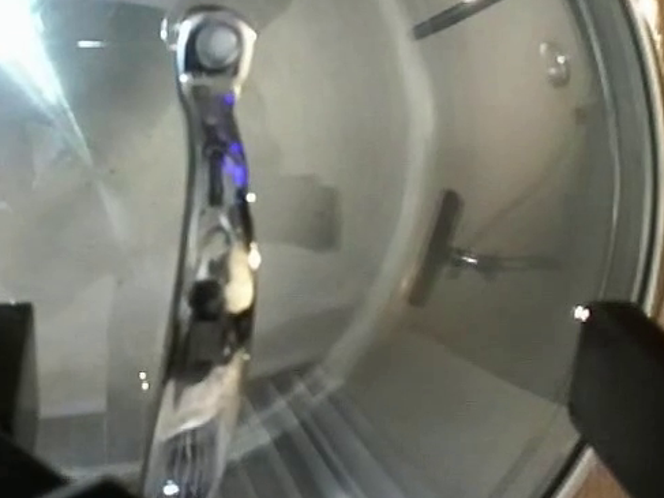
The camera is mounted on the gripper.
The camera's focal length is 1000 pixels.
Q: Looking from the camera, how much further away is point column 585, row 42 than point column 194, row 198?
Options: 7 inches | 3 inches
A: 3 inches
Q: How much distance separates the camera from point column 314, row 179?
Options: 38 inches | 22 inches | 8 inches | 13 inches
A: 13 inches
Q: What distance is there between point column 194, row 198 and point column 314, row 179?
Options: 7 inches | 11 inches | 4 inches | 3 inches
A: 7 inches
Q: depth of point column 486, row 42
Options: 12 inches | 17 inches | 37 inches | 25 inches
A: 12 inches
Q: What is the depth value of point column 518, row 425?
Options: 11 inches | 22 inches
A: 11 inches
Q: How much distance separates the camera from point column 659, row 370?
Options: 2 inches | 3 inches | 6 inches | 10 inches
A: 6 inches
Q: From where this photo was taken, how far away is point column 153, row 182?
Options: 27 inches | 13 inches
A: 13 inches
